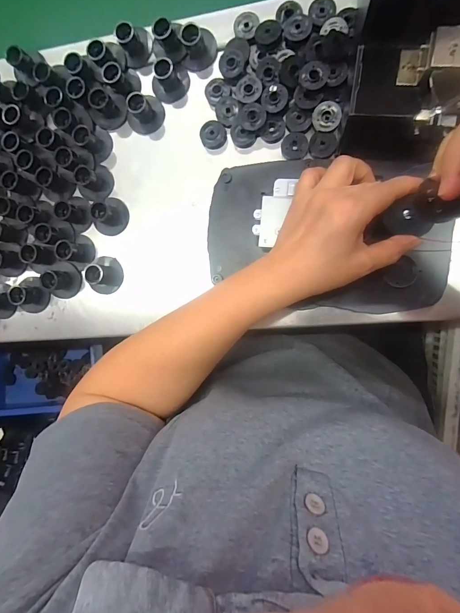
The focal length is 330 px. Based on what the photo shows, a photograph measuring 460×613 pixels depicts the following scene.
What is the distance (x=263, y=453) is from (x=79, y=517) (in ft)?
0.40

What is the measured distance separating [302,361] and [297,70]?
1.007 ft

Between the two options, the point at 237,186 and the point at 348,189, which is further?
the point at 237,186

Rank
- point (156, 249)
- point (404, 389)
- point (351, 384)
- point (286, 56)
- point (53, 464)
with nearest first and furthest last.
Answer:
1. point (53, 464)
2. point (286, 56)
3. point (351, 384)
4. point (404, 389)
5. point (156, 249)

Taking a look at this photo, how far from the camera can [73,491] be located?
0.684 ft

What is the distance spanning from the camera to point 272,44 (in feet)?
1.05

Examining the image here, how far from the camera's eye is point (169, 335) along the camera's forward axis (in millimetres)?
294

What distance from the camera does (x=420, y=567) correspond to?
0.19m

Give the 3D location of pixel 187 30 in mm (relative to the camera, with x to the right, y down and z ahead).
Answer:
(-43, -279, 318)

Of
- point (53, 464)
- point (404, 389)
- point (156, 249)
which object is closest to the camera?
point (53, 464)

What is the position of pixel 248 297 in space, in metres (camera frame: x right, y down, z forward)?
(0.015, -0.008, 0.269)

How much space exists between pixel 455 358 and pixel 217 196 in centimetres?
37.5

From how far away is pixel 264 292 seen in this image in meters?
0.27

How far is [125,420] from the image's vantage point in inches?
10.82

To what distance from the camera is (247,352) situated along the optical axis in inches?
15.58

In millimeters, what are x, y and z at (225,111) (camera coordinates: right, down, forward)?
(-5, -202, 328)

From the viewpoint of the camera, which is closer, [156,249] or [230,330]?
[230,330]

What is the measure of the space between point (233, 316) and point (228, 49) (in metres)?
0.28

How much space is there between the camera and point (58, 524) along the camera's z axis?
0.19m

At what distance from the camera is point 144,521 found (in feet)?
0.63

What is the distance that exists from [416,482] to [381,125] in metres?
0.30

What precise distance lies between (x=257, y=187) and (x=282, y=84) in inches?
3.97

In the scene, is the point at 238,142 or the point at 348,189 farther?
the point at 238,142
